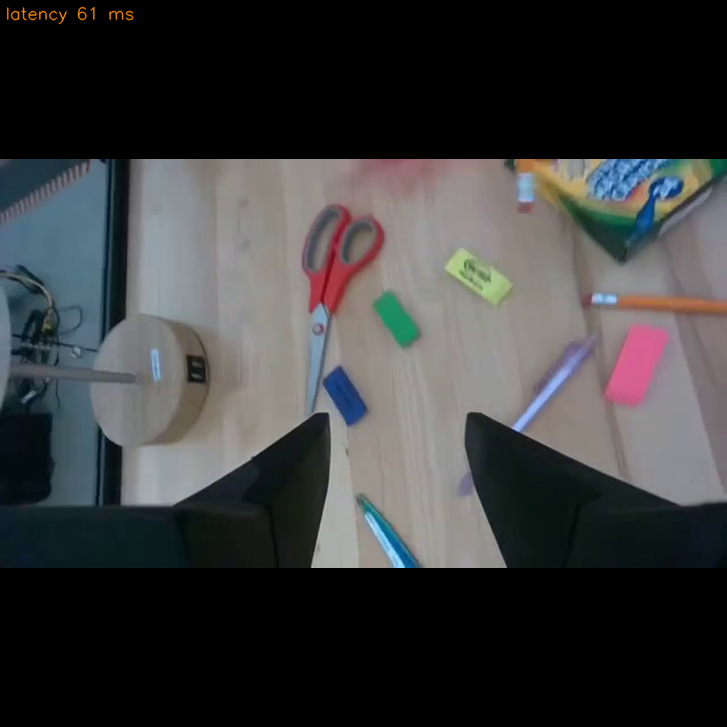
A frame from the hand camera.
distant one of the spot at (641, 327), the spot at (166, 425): the spot at (166, 425)
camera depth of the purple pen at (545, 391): 9.5 inches
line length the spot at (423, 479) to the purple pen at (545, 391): 4.2 inches
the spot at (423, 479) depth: 10.8 inches
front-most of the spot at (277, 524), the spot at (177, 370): the spot at (277, 524)
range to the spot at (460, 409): 10.6 inches
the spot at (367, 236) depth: 12.8 inches
